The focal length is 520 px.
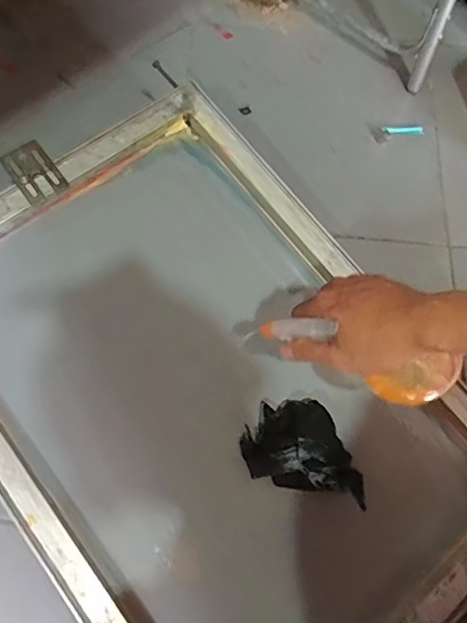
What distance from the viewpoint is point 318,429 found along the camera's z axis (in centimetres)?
56.5

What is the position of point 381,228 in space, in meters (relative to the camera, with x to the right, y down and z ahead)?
(0.213, -0.119, 0.748)

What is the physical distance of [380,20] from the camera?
889mm

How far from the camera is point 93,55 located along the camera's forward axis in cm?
81.4

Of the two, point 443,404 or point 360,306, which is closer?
point 360,306

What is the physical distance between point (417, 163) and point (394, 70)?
0.622 ft

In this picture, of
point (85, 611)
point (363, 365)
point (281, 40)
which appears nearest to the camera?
point (363, 365)

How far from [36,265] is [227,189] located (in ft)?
0.845

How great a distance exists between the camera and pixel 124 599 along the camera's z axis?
1.713 feet

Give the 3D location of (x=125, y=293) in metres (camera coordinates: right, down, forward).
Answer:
(-0.134, -0.022, 0.639)

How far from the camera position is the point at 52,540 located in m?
0.510

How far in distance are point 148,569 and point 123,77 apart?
0.701m

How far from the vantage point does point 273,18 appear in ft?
2.865

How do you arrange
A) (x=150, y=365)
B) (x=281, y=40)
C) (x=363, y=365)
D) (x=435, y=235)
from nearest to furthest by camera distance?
1. (x=363, y=365)
2. (x=150, y=365)
3. (x=435, y=235)
4. (x=281, y=40)

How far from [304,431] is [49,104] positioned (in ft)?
2.058

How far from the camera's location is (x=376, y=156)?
787 mm

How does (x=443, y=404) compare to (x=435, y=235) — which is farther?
(x=435, y=235)

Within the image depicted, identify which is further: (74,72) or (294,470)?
(74,72)

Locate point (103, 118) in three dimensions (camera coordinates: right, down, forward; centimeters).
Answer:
(-20.7, -30.7, 80.8)

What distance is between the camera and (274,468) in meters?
0.565

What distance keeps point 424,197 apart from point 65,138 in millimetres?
557

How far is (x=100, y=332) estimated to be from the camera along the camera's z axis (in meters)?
0.625

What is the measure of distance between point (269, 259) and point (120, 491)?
32.1 cm
